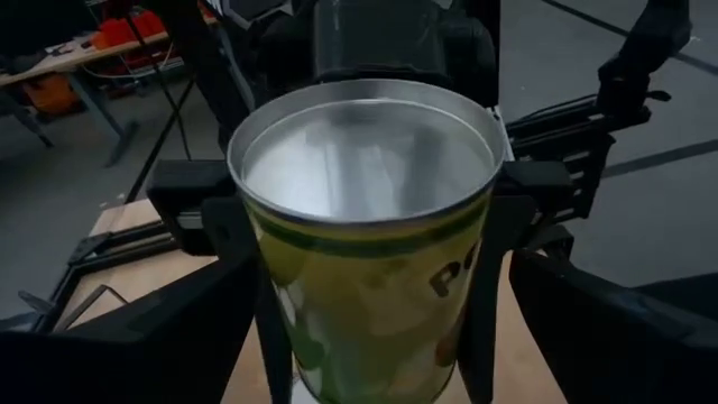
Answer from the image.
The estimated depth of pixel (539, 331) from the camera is 95 mm.
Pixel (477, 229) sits 87 mm from the camera.
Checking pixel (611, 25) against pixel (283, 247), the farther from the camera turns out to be pixel (611, 25).
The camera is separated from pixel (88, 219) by 2453 mm.
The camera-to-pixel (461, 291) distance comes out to 98 mm.
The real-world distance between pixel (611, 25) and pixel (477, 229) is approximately 3711 mm.
